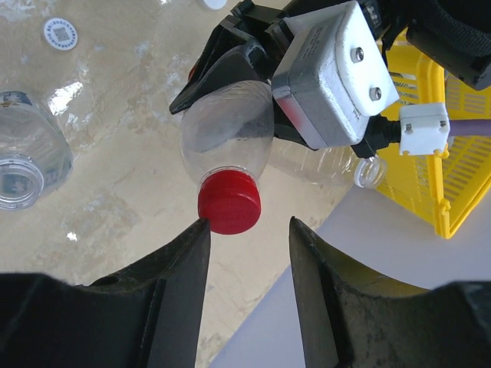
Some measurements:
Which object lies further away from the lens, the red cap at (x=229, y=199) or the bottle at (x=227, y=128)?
bottle
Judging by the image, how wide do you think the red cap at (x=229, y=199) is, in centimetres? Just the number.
3.0
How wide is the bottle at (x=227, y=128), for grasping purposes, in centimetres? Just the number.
5.3
